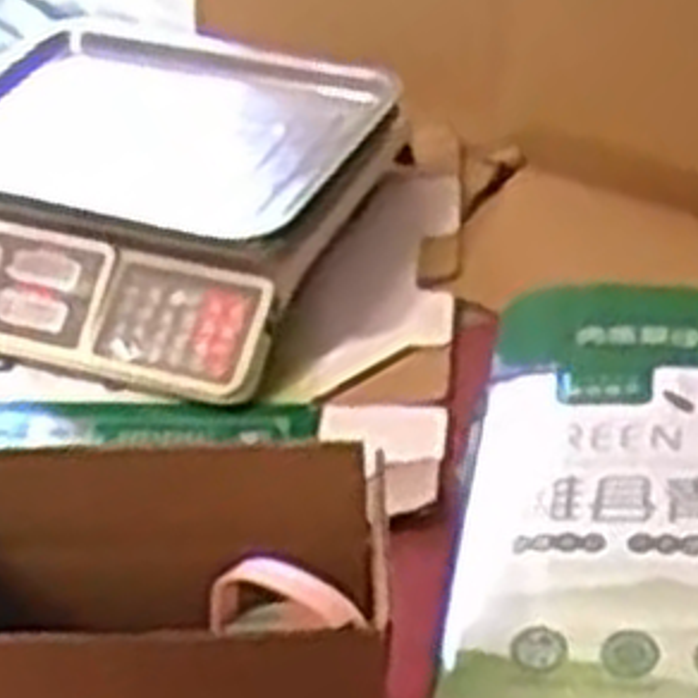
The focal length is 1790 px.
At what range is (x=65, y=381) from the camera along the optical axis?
4.419 ft

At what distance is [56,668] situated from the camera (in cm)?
82.6

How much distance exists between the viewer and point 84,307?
1350 millimetres

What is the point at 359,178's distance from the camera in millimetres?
1423

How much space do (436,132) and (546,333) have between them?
1.595 feet

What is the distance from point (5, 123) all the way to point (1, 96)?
0.062 metres

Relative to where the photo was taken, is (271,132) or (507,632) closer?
(507,632)

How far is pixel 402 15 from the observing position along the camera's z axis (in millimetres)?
1504

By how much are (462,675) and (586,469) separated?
0.157m

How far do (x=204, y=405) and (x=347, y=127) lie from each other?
0.259 metres

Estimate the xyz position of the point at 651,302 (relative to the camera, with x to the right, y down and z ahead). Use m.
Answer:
(0.191, -0.029, 1.146)

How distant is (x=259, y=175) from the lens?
4.610ft

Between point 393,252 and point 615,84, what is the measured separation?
257 mm

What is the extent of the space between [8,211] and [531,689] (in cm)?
65.8

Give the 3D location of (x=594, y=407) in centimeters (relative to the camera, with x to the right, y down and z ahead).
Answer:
(14.3, 3.4, 105.2)

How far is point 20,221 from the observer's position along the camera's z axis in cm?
137.9

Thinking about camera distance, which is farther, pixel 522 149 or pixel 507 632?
pixel 522 149

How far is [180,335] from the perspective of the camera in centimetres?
132.3

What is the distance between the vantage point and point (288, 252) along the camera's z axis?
1.316m

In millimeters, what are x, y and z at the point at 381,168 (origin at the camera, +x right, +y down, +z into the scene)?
(26, -146, 1458)
